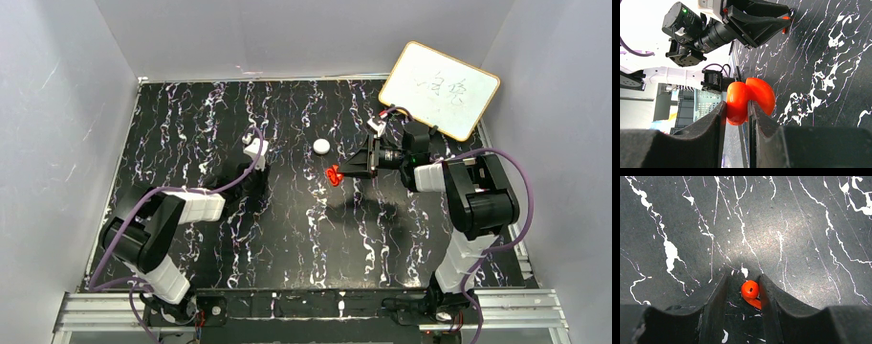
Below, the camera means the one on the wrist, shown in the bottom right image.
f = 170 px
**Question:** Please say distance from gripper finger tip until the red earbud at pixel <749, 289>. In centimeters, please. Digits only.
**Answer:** 1.7

